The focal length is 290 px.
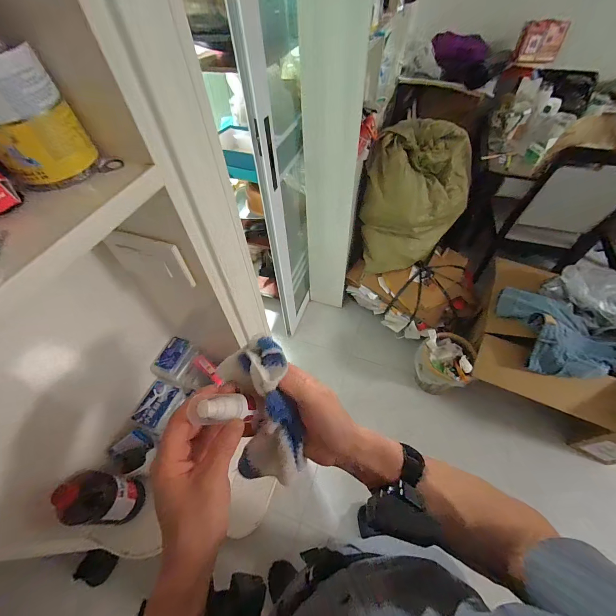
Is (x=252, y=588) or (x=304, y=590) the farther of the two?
(x=304, y=590)

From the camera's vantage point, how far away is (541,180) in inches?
47.61

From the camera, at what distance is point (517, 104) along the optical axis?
143.3 centimetres

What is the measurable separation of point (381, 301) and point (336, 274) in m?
0.318

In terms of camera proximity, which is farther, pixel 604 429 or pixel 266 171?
pixel 604 429

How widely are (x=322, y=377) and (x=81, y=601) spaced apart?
1.458m

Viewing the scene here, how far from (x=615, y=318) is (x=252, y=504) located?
173.4cm

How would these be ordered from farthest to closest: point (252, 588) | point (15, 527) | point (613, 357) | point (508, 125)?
point (508, 125) > point (613, 357) > point (15, 527) > point (252, 588)

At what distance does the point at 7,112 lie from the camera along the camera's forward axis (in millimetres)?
197

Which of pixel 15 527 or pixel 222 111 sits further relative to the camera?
pixel 222 111

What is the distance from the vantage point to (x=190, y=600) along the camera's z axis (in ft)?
0.781

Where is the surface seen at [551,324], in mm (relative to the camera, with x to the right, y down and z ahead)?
(995, 69, 1167)

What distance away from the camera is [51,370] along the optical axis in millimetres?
408

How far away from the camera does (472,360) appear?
1.432 metres

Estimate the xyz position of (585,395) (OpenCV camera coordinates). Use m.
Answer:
(1.152, 0.364, 1.183)

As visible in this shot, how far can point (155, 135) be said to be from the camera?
9.97 inches

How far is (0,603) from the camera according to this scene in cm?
116.3

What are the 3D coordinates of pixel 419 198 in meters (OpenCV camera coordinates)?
(0.506, -0.497, 1.299)

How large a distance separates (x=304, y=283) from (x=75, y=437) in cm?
152.3

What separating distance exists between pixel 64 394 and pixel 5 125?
1.271ft

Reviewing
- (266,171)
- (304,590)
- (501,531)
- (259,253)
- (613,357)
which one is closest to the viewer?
(501,531)

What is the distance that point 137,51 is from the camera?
0.213 m

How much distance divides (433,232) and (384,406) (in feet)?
3.411
